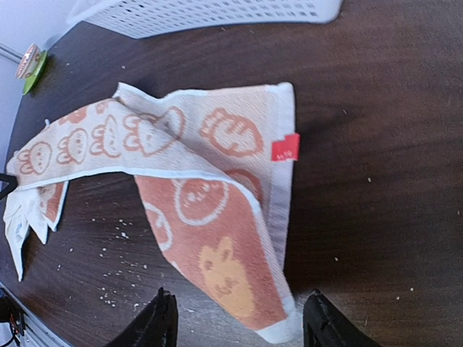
- I need to point straight at the small red label @ 285,150. How much left/right, how much up/down?
[A] right: 0.035 meters, up: 0.031 meters [B] left: 0.035 meters, up: 0.031 meters [C] right: 0.035 meters, down: 0.031 meters [D] left: 0.035 meters, down: 0.031 meters
- [A]
- What forward advance puts the fingertips level with the small red label @ 285,150?
[A] 0.106 meters [B] 0.049 meters
- [A]
- In the camera's picture, would you move the gripper up or down to point at the patterned towel @ 195,147?
[A] up [B] down
- [A]
- how much further does the gripper need to advance to be level with the patterned towel @ 195,147
[A] 0.082 meters [B] 0.048 meters [C] 0.141 meters
- [C]
- On which side, left or right, of the fingers is the patterned towel @ 195,147?
[A] left [B] right
- [A]
